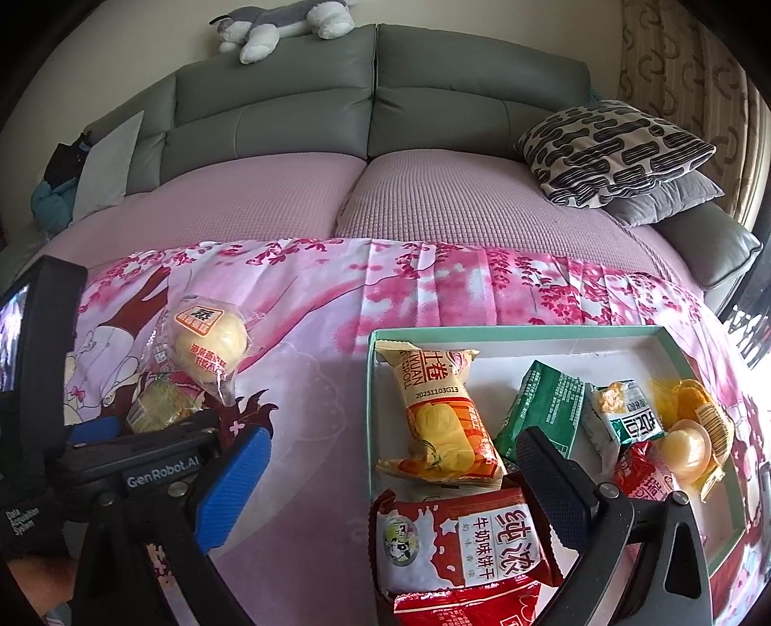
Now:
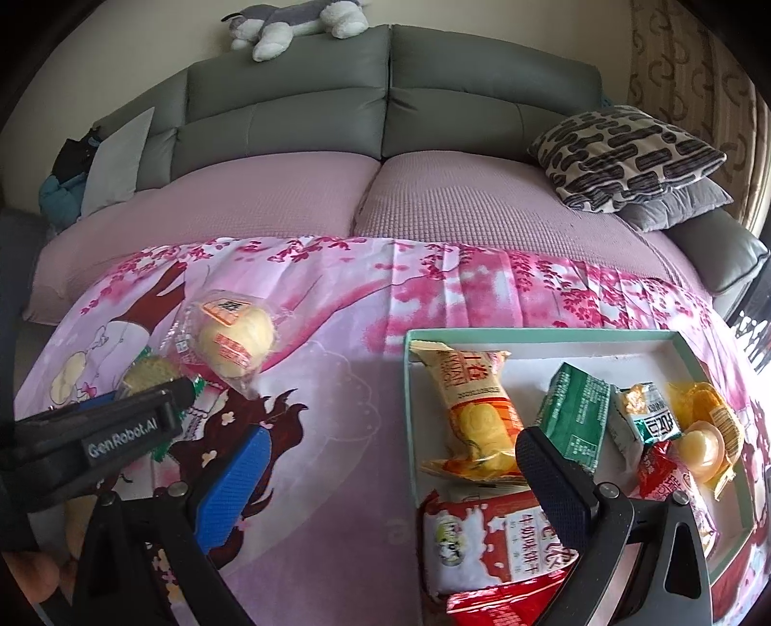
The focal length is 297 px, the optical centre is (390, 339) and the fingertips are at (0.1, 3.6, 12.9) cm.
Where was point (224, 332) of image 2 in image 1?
[198, 343]
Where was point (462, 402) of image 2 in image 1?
[419, 402]
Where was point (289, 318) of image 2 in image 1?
[263, 321]
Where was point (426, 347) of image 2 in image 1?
[390, 347]
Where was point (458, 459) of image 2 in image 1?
[415, 459]
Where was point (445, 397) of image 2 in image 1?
[404, 397]
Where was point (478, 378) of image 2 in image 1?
[437, 377]
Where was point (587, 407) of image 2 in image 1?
[558, 407]
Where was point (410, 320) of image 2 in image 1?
[381, 320]
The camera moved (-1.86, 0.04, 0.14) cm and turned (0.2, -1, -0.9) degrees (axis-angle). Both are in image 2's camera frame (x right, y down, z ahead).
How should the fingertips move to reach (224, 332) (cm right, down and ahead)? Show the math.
In image 1: (198, 343)
Lens distortion: too large to triangulate
Depth: about 16.3 cm
Right of the camera: about -10.3 cm
Down from the camera: about -0.4 cm
Offset = (right, down, depth) - fingertips = (-10.3, -0.4, 16.3) - (0.1, 3.6, 12.9) = (-10.4, -4.0, 3.4) cm
Between the fingers? no
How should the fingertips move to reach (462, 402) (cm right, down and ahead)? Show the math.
In image 1: (419, 402)
Lens distortion: small
Corrected for the turn = (419, 402) rotated by (-0.2, 1, 0.9) degrees = (423, 404)
Parallax in x = 423 - 462 = -39 px
Pixels from centre = 423 - 390 = 33 px
Depth = (focal length * move right - pixels from centre * move ahead) / parallax = (297 * (-1.86) - 33 * 0.14) / (-39) = (-552.42 - 4.62) / (-39) = -557.04 / (-39) = 14.3 cm
Right of the camera = (x - centre x) * depth / focal length = (462 - 390) * 14.3 / 297 = 3.5 cm
Down from the camera = (y - centre y) * depth / focal length = (402 - 339) * 14.3 / 297 = 3.0 cm
Offset = (right, down, depth) - fingertips = (3.5, 3.0, 14.3) - (0.1, 3.6, 12.9) = (3.4, -0.6, 1.4) cm
Between the fingers? maybe
